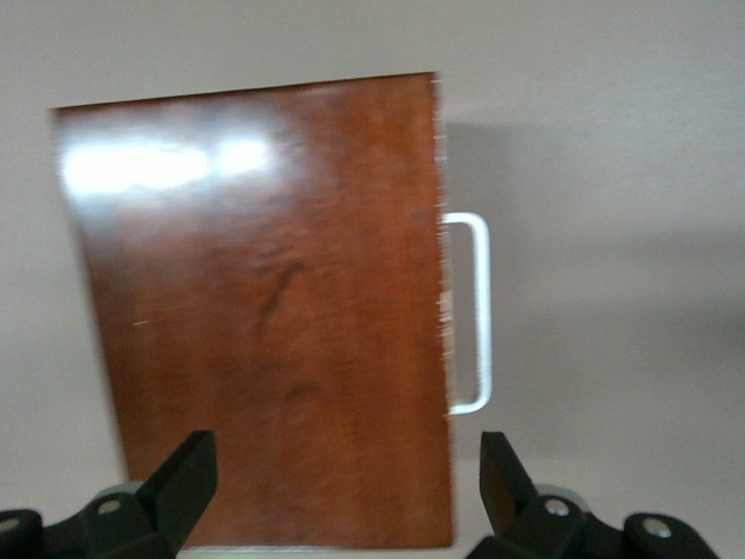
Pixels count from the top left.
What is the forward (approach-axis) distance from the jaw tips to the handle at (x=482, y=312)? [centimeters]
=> About 35.9 cm, forward only.
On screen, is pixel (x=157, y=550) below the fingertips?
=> Yes.
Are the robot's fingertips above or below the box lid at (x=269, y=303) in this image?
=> The robot's fingertips appear below the box lid at (x=269, y=303) in the image.
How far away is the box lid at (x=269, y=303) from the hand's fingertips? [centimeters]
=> About 16.9 cm.
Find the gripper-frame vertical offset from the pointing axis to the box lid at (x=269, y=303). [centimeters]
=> You'd move 3.6 cm up.
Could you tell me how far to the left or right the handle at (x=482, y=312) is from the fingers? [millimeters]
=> Estimate: 132 mm right.
